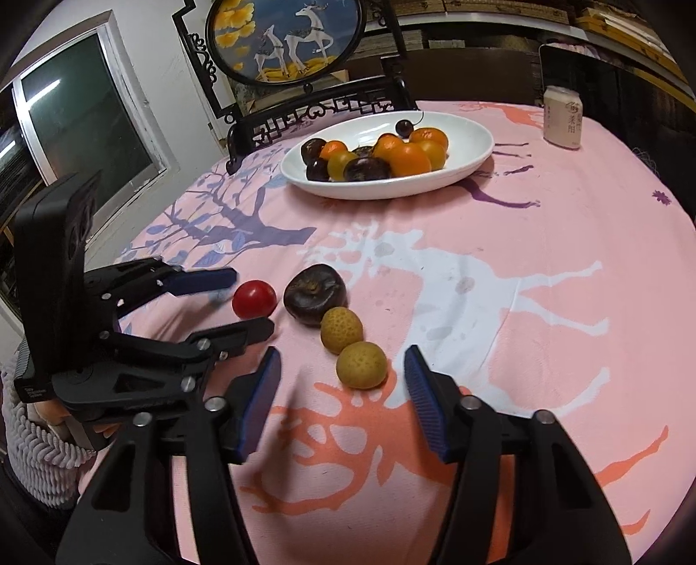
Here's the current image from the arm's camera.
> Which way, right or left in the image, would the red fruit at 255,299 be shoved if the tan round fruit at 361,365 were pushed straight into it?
Left
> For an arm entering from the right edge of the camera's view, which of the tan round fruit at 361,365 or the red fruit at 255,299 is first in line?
The tan round fruit
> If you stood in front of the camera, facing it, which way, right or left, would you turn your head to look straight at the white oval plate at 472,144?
Left
